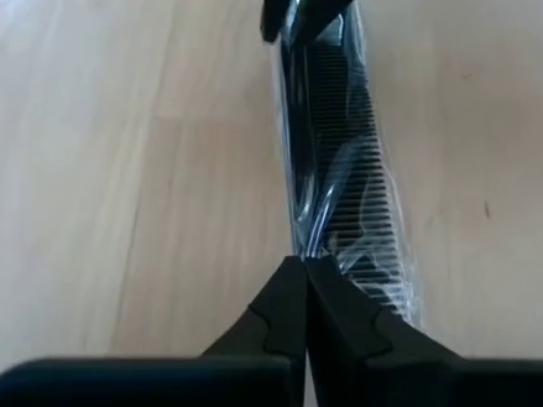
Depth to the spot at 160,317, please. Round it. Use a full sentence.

The distance between the lens and the spot at 160,317 is 0.11 meters.

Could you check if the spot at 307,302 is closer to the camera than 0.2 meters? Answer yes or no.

yes

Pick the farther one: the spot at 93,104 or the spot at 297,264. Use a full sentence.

Of the two, the spot at 93,104 and the spot at 297,264, the farther is the spot at 93,104.

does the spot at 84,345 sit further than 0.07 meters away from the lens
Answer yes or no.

yes

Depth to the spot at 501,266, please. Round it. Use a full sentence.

From the viewpoint of this photo, the spot at 501,266 is 0.11 meters away.

